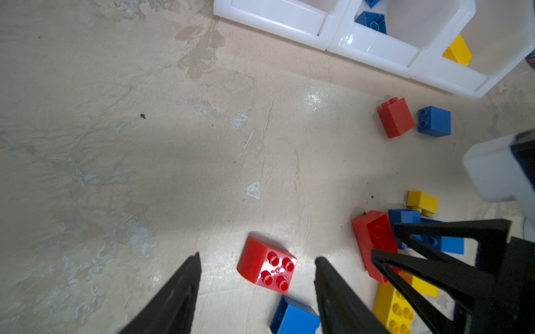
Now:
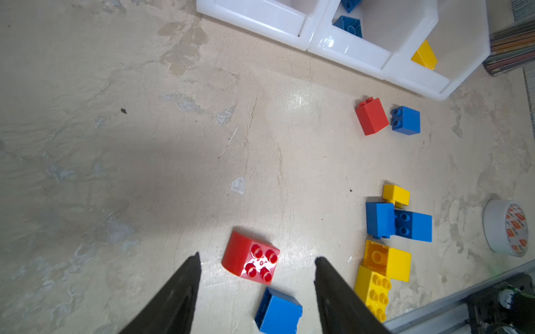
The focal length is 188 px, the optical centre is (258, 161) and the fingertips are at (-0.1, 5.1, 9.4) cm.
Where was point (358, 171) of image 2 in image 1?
[380, 176]
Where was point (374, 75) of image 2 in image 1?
[399, 73]
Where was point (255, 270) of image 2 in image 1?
[271, 278]
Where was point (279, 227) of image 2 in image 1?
[296, 233]
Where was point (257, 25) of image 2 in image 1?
[274, 25]
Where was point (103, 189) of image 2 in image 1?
[124, 192]
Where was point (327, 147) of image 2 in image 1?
[347, 150]
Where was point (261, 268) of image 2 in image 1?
[278, 276]
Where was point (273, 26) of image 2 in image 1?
[291, 26]
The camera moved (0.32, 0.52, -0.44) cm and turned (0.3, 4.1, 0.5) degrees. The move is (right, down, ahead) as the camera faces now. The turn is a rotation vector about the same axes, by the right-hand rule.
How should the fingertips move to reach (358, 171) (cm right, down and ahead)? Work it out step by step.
In image 1: (380, 176)
Lens distortion: small
With the camera's turn undone = (380, 176) rotated by (-0.3, -4.1, -0.5) degrees = (362, 175)
Parallax in x = 362 − 358 = 4 px, too small to triangulate
Estimated depth ≈ 25.5 cm
Right of the camera ≈ 13.6 cm
Down from the camera ≈ 1.2 cm
Offset = (right, down, depth) − fingertips = (13.6, 1.2, 25.5) − (-0.1, 5.1, 9.4) = (13.7, -3.9, 16.1) cm
Would the fingertips close on that exact spot? no
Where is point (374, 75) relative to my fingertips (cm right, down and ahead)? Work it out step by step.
In image 1: (399, 73)
Lens distortion: small
With the camera's turn undone = (399, 73) rotated by (-0.3, -4.1, -0.5) degrees = (378, 77)
Parallax in x = 378 − 374 = 4 px, too small to triangulate
Estimated depth ≈ 24.4 cm
Right of the camera ≈ 15.1 cm
Down from the camera ≈ -10.5 cm
Offset = (right, down, depth) − fingertips = (15.1, -10.5, 24.4) − (-0.1, 5.1, 9.4) = (15.2, -15.6, 15.0) cm
Would the fingertips close on that exact spot? no
